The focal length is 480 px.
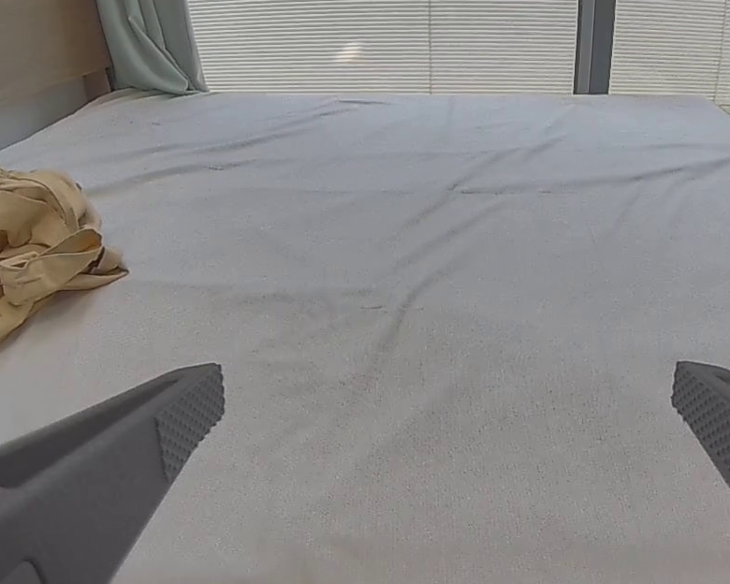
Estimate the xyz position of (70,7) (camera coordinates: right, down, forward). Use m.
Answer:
(-0.957, -0.788, 1.224)

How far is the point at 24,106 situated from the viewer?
1.17 meters

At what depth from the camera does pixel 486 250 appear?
25.19 inches

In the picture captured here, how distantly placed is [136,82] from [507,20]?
122.4 centimetres

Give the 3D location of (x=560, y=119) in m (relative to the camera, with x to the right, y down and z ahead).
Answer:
(0.475, -0.403, 1.062)

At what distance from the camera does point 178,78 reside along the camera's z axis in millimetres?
1415

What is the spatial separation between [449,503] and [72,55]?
5.207 feet

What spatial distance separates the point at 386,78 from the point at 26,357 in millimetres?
1297

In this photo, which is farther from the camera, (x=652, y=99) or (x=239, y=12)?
(x=239, y=12)

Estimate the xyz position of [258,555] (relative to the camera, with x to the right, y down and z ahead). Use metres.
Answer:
(-0.079, 0.195, 0.356)

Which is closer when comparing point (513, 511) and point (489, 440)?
point (513, 511)

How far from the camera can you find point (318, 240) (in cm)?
69.8

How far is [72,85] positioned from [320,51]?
810mm

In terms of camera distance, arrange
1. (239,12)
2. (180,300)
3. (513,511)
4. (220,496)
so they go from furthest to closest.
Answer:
1. (239,12)
2. (180,300)
3. (220,496)
4. (513,511)

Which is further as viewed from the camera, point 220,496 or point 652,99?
point 652,99

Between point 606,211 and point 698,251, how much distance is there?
0.521ft

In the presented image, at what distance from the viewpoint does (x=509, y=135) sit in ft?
3.25

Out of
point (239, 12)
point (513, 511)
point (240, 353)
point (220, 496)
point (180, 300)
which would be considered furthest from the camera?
point (239, 12)

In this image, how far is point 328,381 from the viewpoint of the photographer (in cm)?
48.7

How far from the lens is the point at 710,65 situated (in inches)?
45.42

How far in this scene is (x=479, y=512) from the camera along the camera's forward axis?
0.36 m

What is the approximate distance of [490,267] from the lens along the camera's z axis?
0.61 metres

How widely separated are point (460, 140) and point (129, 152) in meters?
0.74
